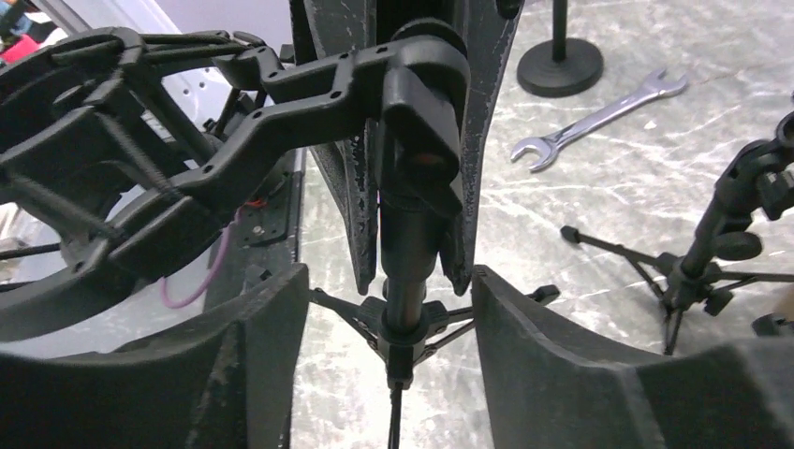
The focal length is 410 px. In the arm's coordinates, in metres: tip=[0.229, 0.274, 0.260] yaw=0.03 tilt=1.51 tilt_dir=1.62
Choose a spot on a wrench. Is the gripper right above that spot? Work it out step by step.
Wrench: pixel (599, 117)
Spot straight below the gripper: (388, 273)
Offset right in the image ≈ 0.178 m
Offset up in the image ≈ 0.313 m
Image right, in the arm's axes = (cos(yaw), sin(yaw)) = (cos(0.03), sin(0.03)) = (1.000, 0.030)
Image up, in the arm's axes = (-sin(yaw), cos(yaw)) = (-0.030, 1.000)
Move = offset right × image right + offset up × image up = 0.178 × (1.000, 0.030) + 0.313 × (-0.030, 1.000) = (0.169, 0.318) m
Target = tip + move = (0.229, 0.274) + (0.169, 0.318) = (0.398, 0.592) m
Length of the move = √(0.169² + 0.318²) = 0.360 m
Lined up (within 0.02 m)? 0.360 ≥ 0.02, so no
